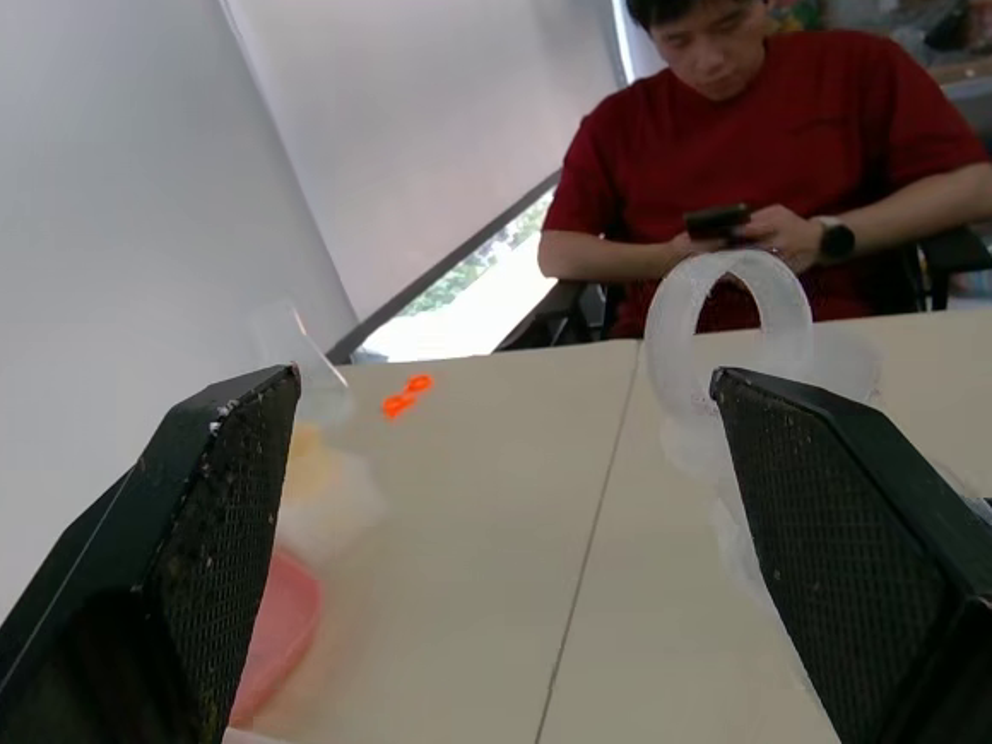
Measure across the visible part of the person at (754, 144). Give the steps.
Real size ≈ 48.3 cm
Edges: (623, 289), (858, 31)
Size in the image = √((858 - 623)² + (289 - 31)²) = 349 px
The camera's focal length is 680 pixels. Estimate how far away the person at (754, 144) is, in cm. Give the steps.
Depth = focal length × real size / size in the image = 680 × 48.3 / 349 = 94.1 cm
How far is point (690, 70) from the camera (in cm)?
93.1
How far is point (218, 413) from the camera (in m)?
0.076
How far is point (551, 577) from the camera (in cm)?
40.4
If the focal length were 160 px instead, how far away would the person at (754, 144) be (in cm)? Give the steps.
Depth = focal length × real size / size in the image = 160 × 48.3 / 349 = 22.1 cm
